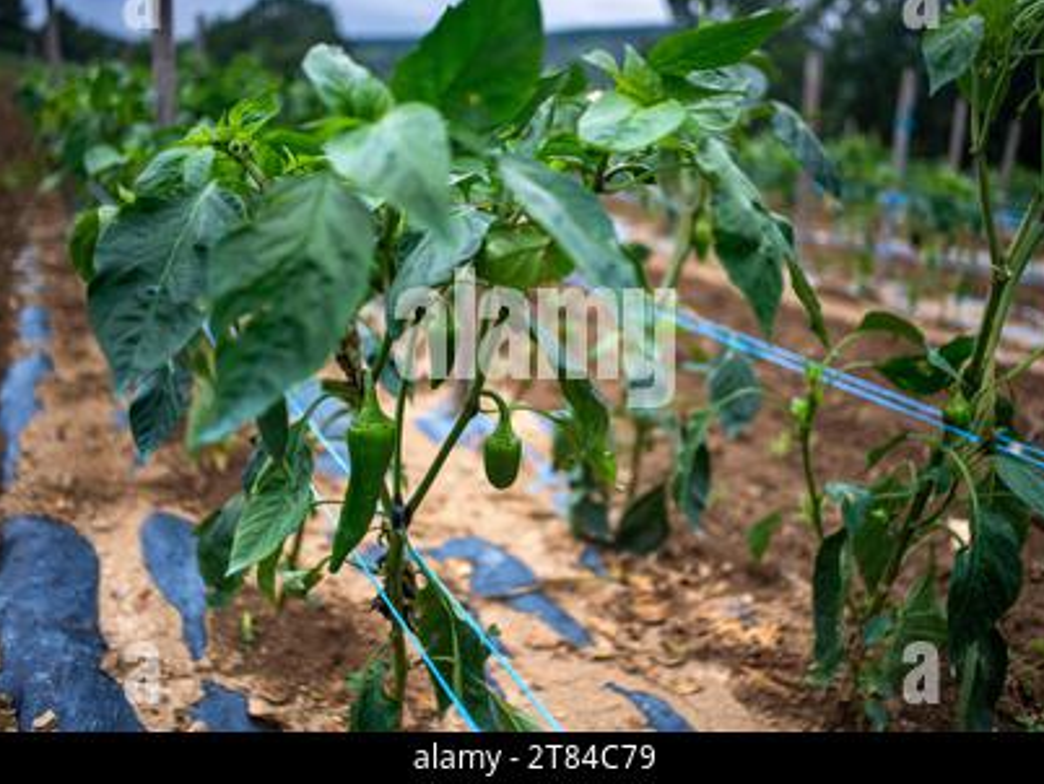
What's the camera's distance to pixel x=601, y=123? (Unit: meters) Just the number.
0.67

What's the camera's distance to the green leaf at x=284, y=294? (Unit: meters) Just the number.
0.58

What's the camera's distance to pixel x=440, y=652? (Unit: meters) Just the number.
0.85

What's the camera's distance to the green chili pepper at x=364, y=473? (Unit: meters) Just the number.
0.71

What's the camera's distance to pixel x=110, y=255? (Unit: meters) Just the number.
0.67

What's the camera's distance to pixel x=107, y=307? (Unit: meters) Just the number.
0.66

